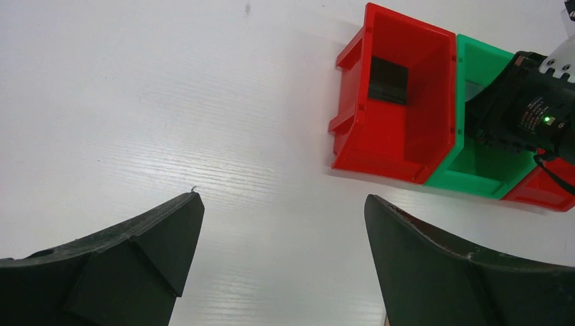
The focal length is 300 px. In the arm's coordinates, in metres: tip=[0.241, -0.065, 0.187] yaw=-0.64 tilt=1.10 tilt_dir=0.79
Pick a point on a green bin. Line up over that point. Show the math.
Green bin: pixel (487, 163)
Going straight down, the gripper lands at: (244, 211)
Gap right in the picture ≈ 0.326 m
Gap up in the picture ≈ 0.068 m
Picture right, in the arm's axes = (cos(yaw), sin(yaw)) = (cos(-0.64), sin(-0.64)) = (0.802, -0.597)
Picture up, in the arm's axes = (-sin(yaw), cos(yaw)) = (0.597, 0.802)
Move = gap right × picture right + gap up × picture up = 0.326 × (0.802, -0.597) + 0.068 × (0.597, 0.802) = (0.302, -0.140) m
Target = tip + move = (0.241, -0.065) + (0.302, -0.140) = (0.543, -0.205) m
Length of the move = √(0.302² + (-0.140)²) = 0.333 m
Already lined up (within 0.02 m)? 0.333 ≥ 0.02, so no
